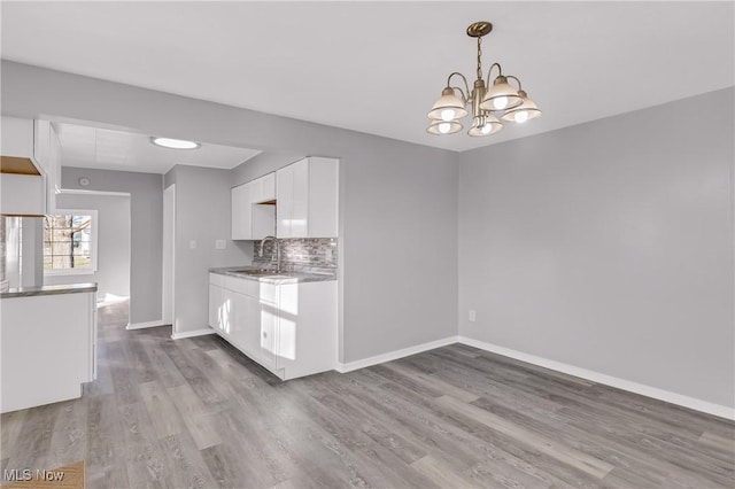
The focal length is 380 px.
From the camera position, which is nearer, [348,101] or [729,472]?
[729,472]

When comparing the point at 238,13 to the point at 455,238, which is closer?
the point at 238,13

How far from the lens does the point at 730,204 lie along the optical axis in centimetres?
280

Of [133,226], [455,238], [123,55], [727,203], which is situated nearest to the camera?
[123,55]

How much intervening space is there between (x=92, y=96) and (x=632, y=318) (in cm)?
458

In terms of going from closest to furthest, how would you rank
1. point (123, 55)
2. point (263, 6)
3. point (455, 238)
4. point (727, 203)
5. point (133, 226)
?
point (263, 6) → point (123, 55) → point (727, 203) → point (455, 238) → point (133, 226)

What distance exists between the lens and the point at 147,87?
2.77m

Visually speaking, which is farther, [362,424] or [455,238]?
[455,238]

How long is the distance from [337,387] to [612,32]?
3.22m

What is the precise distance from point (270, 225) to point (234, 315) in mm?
1351

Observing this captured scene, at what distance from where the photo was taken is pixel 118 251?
334 inches

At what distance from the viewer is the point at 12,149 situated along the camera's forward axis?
93.0 inches

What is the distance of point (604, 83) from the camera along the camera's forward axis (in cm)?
273

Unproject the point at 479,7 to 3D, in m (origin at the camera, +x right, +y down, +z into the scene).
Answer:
(0.55, -1.16, 1.85)

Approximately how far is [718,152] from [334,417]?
3.51 m

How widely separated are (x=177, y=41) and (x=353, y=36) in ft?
3.30

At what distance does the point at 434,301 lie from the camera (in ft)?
15.1

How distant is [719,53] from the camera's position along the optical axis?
2305mm

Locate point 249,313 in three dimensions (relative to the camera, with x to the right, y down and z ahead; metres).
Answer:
(-1.28, 0.75, 4.11)

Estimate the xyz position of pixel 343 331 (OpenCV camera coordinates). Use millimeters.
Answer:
(-238, 878, 3830)

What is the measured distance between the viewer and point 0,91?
231 centimetres

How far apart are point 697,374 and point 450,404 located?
1923mm

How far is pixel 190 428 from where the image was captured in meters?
2.63
